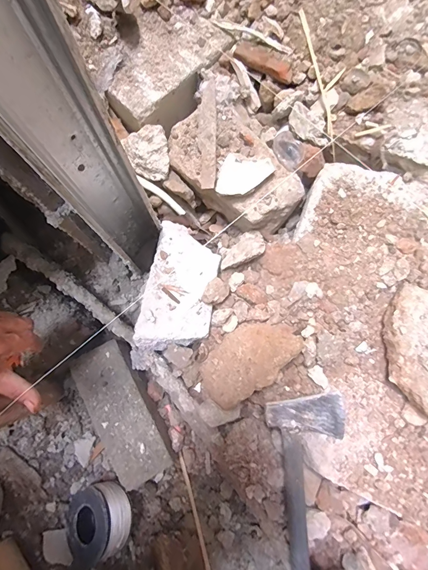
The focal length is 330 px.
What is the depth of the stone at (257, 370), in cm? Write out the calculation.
Edge pixels: (287, 325), (212, 400)
Actual size ≈ 13.9 cm
Size in the image = √((287 - 212)² + (400 - 325)²) = 106 px
Distance = focal length · actual size / size in the image = 330 · 13.9 / 106 = 43.3 cm
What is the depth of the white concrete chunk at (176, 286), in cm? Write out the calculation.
Edge pixels: (178, 224), (141, 369)
Actual size ≈ 20.8 cm
Size in the image = √((178 - 141)² + (369 - 224)²) = 150 px
Distance = focal length · actual size / size in the image = 330 · 20.8 / 150 = 45.8 cm
